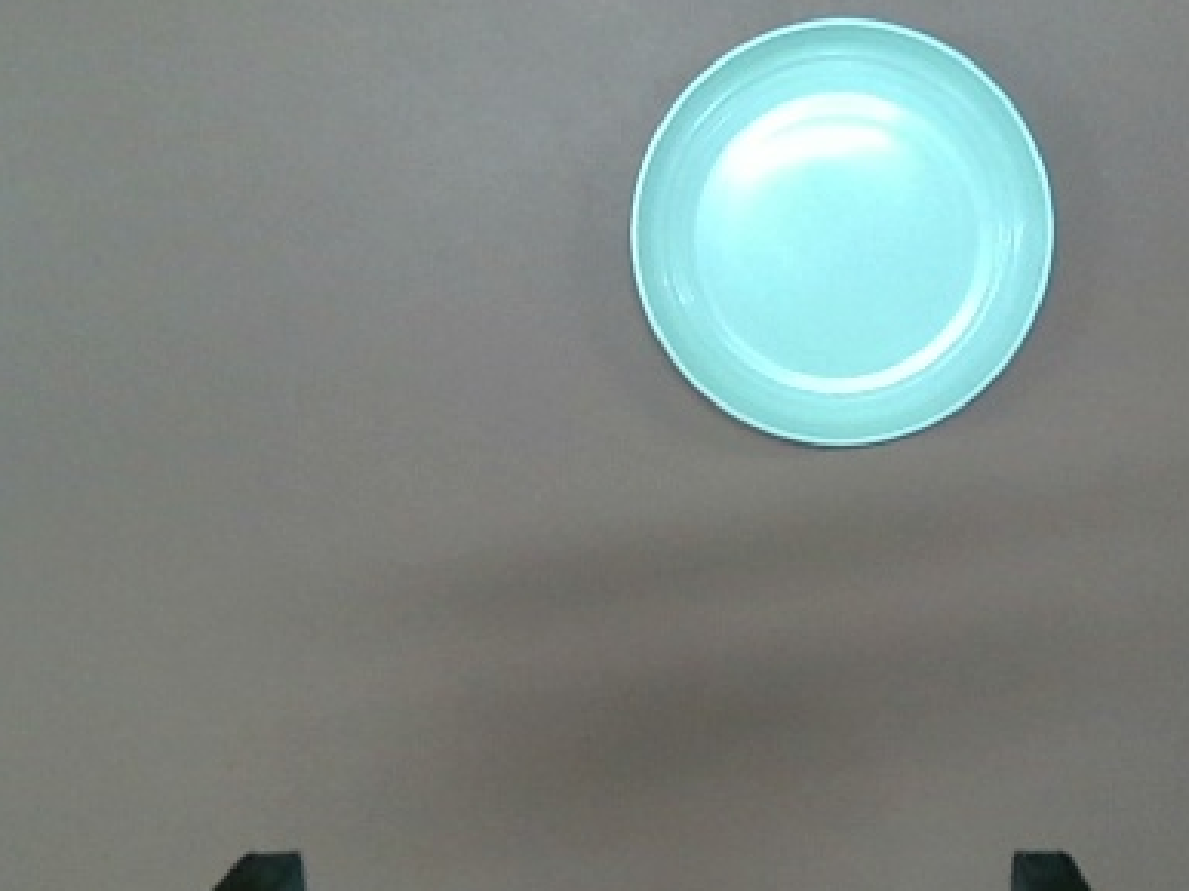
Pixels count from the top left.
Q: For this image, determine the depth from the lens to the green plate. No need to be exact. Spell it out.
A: Fifty-seven centimetres.
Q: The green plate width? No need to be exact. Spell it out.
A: Twenty centimetres.
